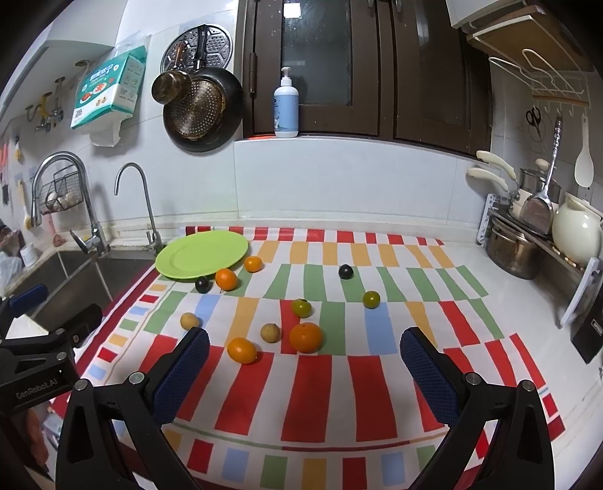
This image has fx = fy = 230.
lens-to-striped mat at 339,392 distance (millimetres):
227
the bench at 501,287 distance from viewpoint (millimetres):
381
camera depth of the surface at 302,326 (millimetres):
279
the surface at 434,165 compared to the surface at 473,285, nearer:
surface at 473,285
